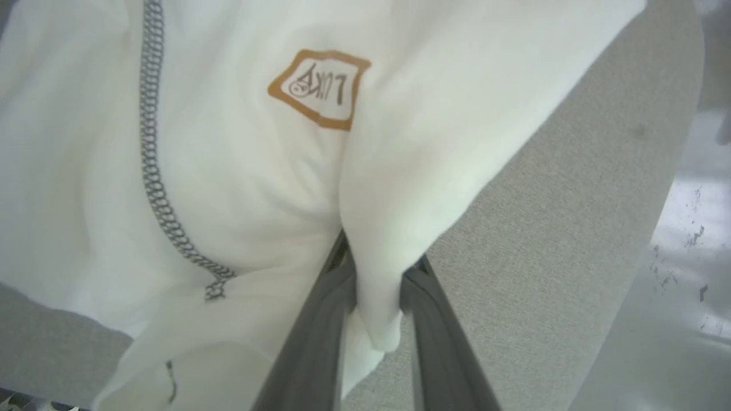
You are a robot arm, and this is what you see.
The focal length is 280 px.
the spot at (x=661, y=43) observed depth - 19.3 centimetres.
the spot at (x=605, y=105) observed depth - 17.8 centimetres.
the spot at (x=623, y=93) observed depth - 18.4 centimetres.
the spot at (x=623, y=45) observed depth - 18.0 centimetres.
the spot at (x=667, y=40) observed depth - 19.6 centimetres.
